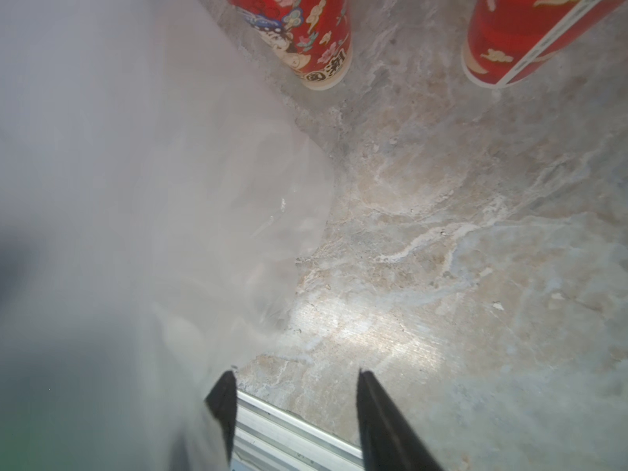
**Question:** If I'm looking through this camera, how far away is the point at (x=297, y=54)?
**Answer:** 19.8 centimetres

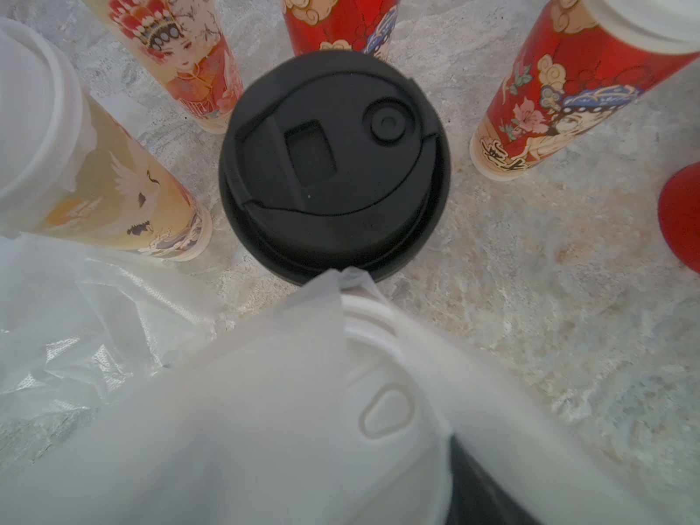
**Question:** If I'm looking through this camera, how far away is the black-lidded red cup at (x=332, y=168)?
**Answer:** 10.8 centimetres

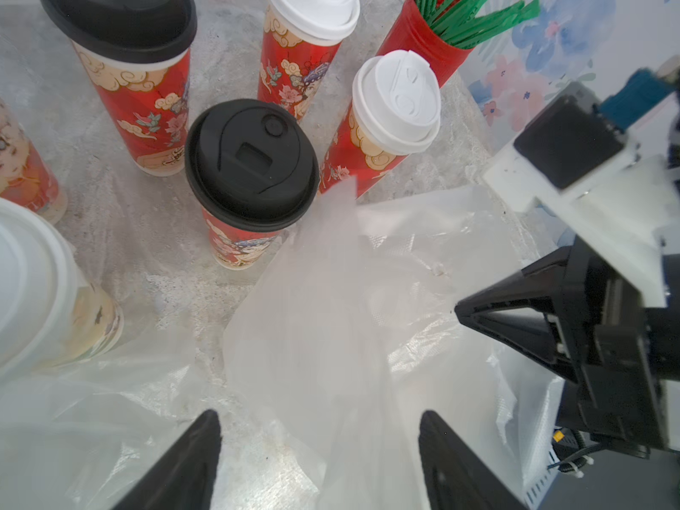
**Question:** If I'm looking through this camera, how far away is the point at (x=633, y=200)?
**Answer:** 13.0 centimetres

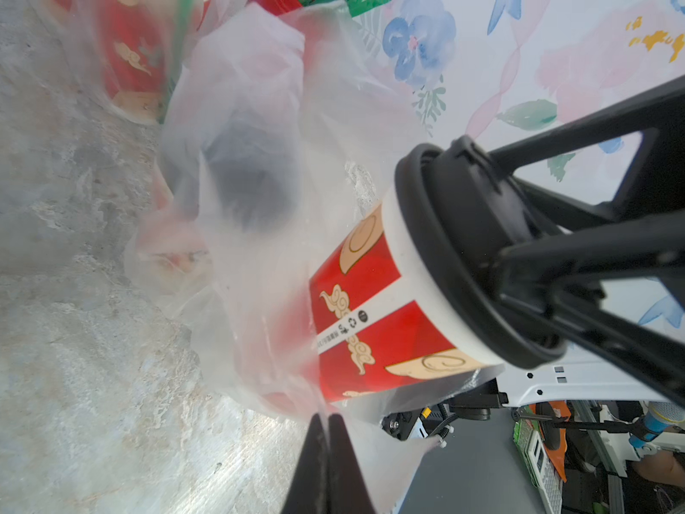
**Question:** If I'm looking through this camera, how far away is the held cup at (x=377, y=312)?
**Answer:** 10.5 centimetres

